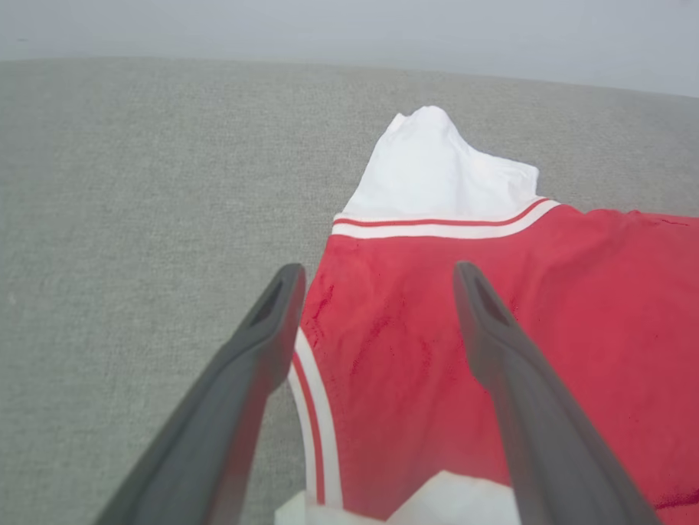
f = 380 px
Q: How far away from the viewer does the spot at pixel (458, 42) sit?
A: 51.7 centimeters
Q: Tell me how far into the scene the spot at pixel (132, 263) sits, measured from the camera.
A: 23.2 centimeters
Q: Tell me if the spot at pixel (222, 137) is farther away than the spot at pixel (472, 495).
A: yes
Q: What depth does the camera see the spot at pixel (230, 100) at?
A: 33.1 centimeters
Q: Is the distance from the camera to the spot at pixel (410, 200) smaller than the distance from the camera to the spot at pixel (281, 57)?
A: yes
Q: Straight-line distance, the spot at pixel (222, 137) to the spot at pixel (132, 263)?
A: 12.1 centimeters
